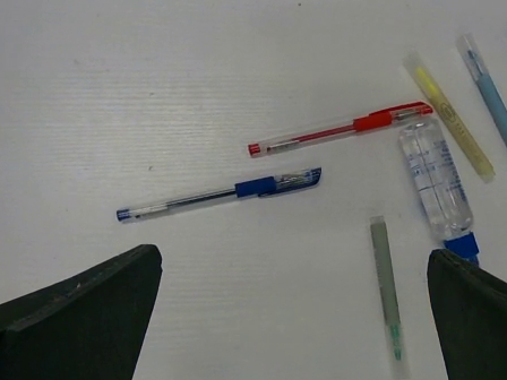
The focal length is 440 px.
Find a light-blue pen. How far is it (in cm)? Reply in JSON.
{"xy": [466, 45], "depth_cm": 37.2}
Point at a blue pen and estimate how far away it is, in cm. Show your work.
Position in the image: (273, 186)
Opposite edges: (117, 213), (320, 177)
Apparent size = sqrt((320 - 117)^2 + (213 - 177)^2) = 206 px
Physical size: about 14.7 cm
Depth = focal length * physical size / apparent size = 440 * 14.7 / 206 = 31.4 cm
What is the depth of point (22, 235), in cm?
30.0
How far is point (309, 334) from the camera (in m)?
0.320
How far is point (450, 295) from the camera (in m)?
0.125
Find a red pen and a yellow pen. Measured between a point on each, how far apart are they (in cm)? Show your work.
Red pen: pixel (401, 113), depth: about 34.9 cm
Yellow pen: pixel (414, 65), depth: about 36.2 cm
Gap in the image plane: about 4.5 cm
Depth gap = 36.2 - 34.9 = 1.3 cm
Distance = sqrt(gap in the image plane^2 + depth gap^2) = sqrt(4.5^2 + 1.3^2) = 4.7 cm
